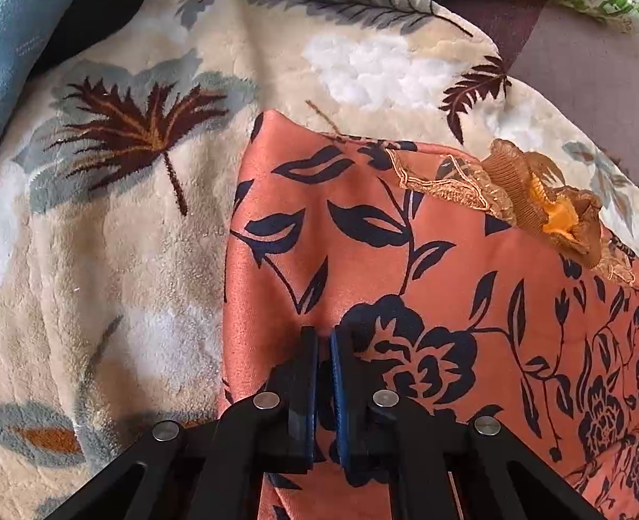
(1) Estimate how far from the lens the spot at pixel (172, 465) is.
A: 2.3 centimeters
B: 3.6 centimeters
C: 5.7 centimeters
D: 1.5 centimeters
Solution: C
(2) Estimate how far the spot at pixel (210, 83) lies from the spot at pixel (542, 319) in the physical scene.
A: 48.2 centimeters
B: 23.1 centimeters
C: 100.4 centimeters
Solution: B
(3) In this picture, how far from the camera is the spot at pixel (543, 187)?
A: 30.1 centimeters
B: 49.1 centimeters
C: 18.4 centimeters
Solution: C
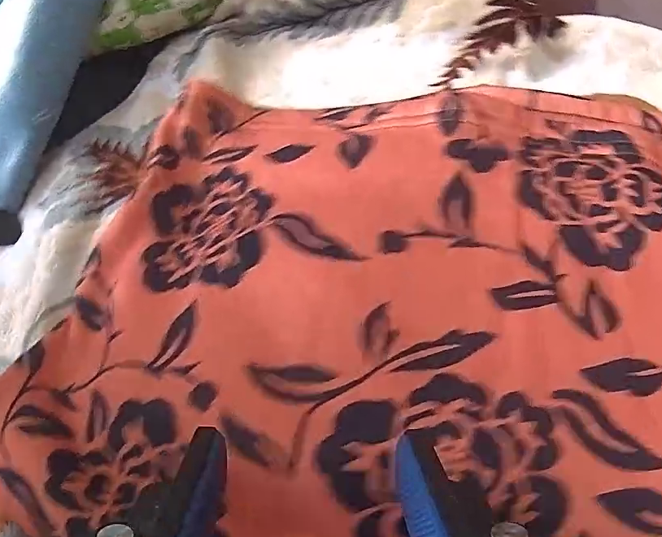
(4) Estimate how far from the lens the spot at pixel (142, 204) is.
A: 13.3 centimeters
B: 24.0 centimeters
Solution: B
(5) Estimate how far the spot at pixel (142, 204) lies from the spot at pixel (73, 91) in the physical scene.
A: 23.9 centimeters
B: 7.3 centimeters
C: 13.2 centimeters
Solution: A
(6) In this picture, how far from the camera is the spot at pixel (141, 129)?
A: 19.5 centimeters
B: 121.7 centimeters
C: 35.9 centimeters
D: 66.1 centimeters
Solution: C
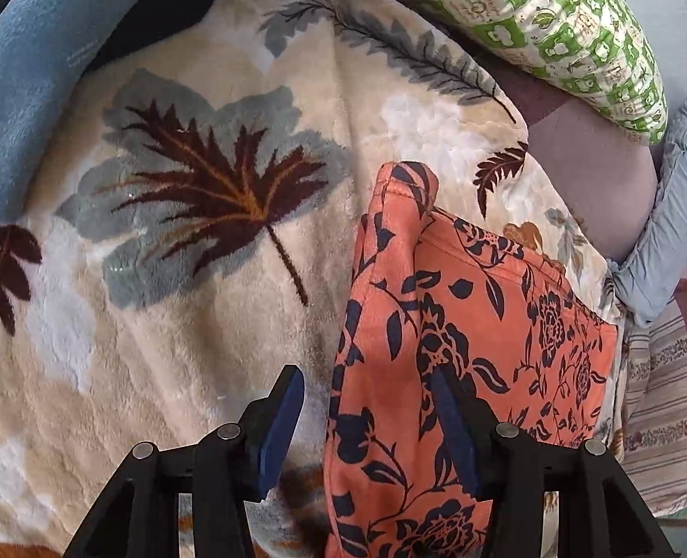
(7) Estimate how far from the lens the spot at pixel (301, 443) is.
A: 8.7 centimeters
B: 14.0 centimeters
Solution: B
(8) Estimate how far the spot at pixel (440, 57) lies from the spot at pixel (325, 469) in the physical scene.
A: 29.6 centimeters
B: 69.0 centimeters
C: 45.2 centimeters
D: 105.3 centimeters
Solution: A
(9) In this picture, how far from the camera is the spot at pixel (440, 57)?
A: 20.3 centimeters
B: 14.1 centimeters
Solution: A
